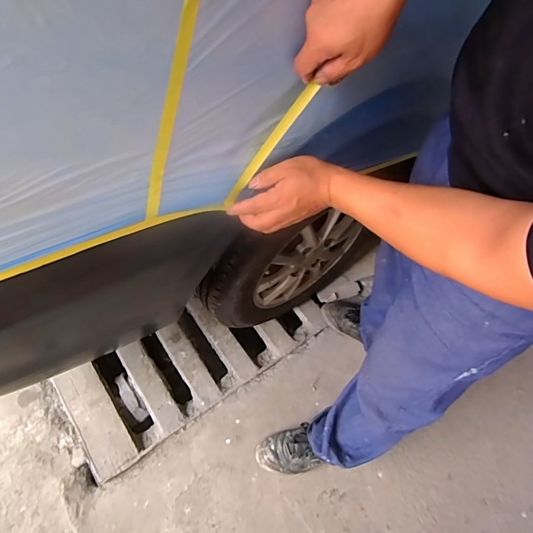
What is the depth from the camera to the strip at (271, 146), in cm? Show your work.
Edge pixels: (316, 83), (223, 206)
Physical span parallel to the image plane ~ 19.4 cm
Span in the image = sqrt((316 - 223)**2 + (206 - 83)**2) = 154 px
Focal length ~ 370 px
Depth = focal length * physical span / span in the image = 370 * 19.4 / 154 = 46.6 cm
